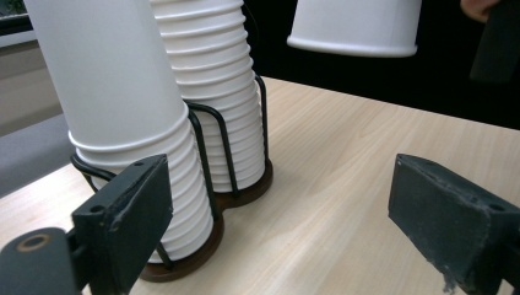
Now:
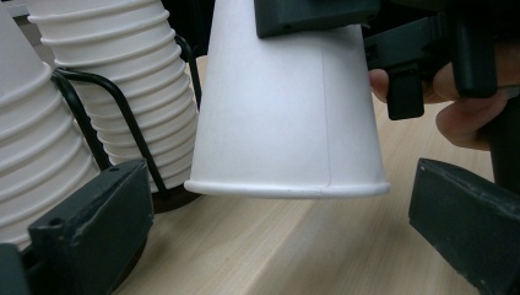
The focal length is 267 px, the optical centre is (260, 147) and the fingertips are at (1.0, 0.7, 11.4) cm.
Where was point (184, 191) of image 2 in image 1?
[250, 191]
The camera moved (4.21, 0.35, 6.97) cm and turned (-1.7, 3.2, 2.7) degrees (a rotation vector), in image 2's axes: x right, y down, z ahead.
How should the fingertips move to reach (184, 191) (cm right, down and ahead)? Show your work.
Same point in image 1: (250, 191)
Lens distortion: small
With the camera's turn undone = (250, 191) rotated by (1.7, -3.2, -2.7) degrees = (237, 184)
Disparity in x = 237 - 184 = 53 px
Pixels from centre = 237 - 260 = -23 px
Depth = (focal length × move right - pixels from centre × move ahead) / disparity = (267 × 4.21 - (-23) × 6.97) / 53 = (1124.07 - (-160.31)) / 53 = 1284.38 / 53 = 24.2 cm
Right of the camera = (x - centre x) × depth / focal length = (184 - 260) × 24.2 / 267 = -6.9 cm
Down from the camera = (y - centre y) × depth / focal length = (191 - 147) × 24.2 / 267 = 4.0 cm
From the fingertips = (right, down, depth) - fingertips = (-6.9, 4.0, 24.2) - (1.0, 0.7, 11.4) = (-7.9, 3.3, 12.8) cm
Between the fingers? no
